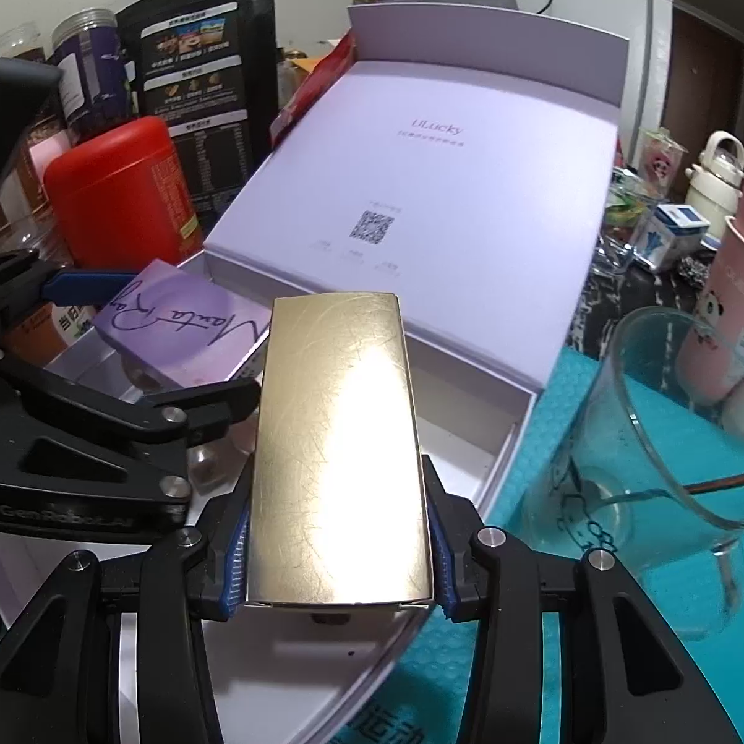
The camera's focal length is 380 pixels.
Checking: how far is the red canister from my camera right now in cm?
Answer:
19.4 centimeters
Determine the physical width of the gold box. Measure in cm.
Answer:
4.5 centimeters
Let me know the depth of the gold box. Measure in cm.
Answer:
8.8 centimeters
